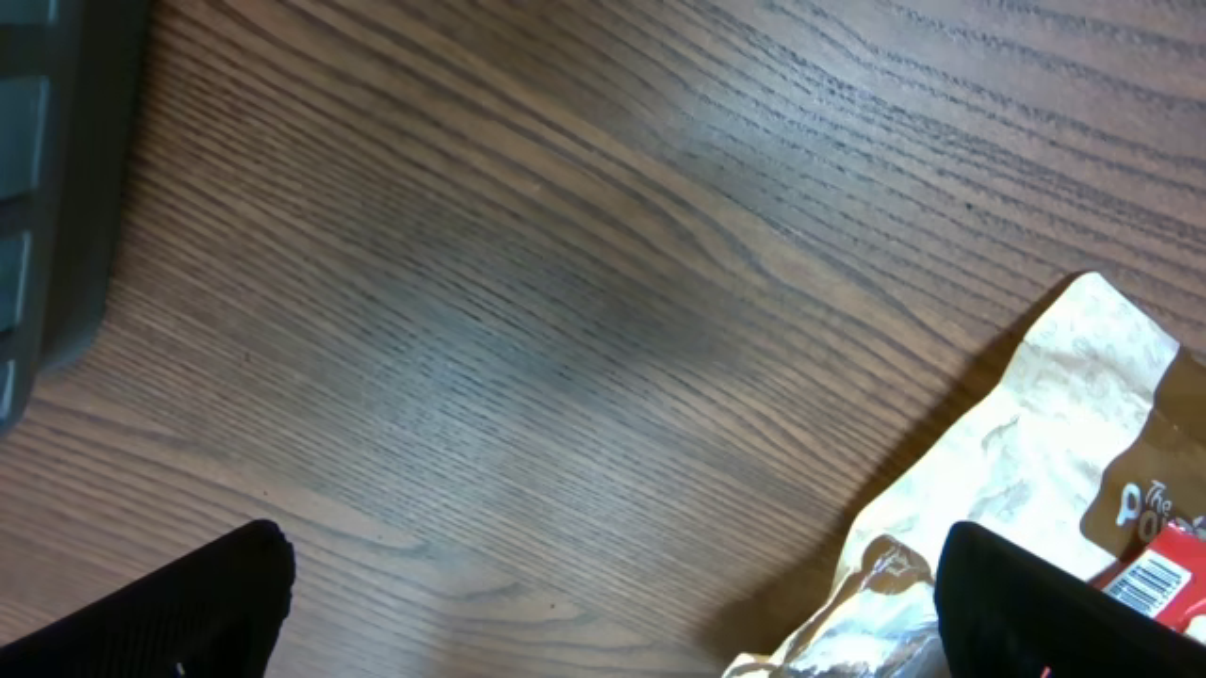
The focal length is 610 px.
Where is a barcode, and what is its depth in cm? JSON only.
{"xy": [1154, 581], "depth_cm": 18.0}
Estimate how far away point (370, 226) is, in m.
0.183
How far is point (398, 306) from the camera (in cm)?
19.3
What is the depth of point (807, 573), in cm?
22.9
